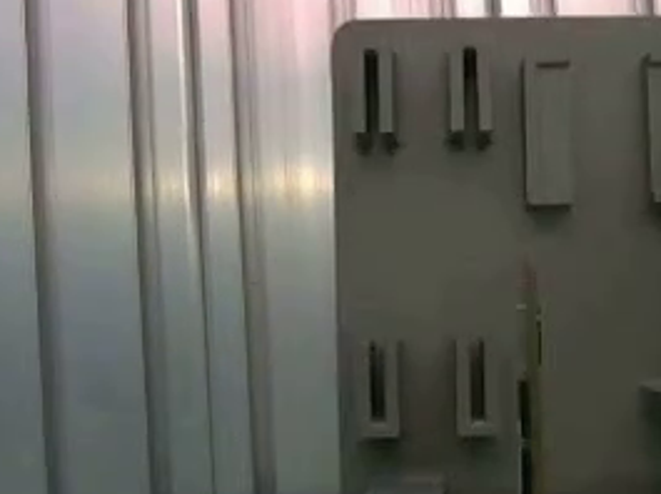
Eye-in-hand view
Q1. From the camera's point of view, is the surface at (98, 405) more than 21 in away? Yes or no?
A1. no

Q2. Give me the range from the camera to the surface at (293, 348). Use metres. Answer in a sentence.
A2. In this image, the depth of the surface at (293, 348) is roughly 0.387 m.

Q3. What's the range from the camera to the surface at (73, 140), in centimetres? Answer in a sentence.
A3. Relative to the camera, the surface at (73, 140) sits at a depth of 40.4 cm.

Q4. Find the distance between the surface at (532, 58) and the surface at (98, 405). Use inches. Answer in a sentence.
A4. A straight line from the surface at (532, 58) to the surface at (98, 405) would be 8.3 in long.

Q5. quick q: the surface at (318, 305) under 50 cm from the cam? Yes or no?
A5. yes

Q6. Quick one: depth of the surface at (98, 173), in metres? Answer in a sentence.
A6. Relative to the camera, the surface at (98, 173) sits at a depth of 0.402 m.

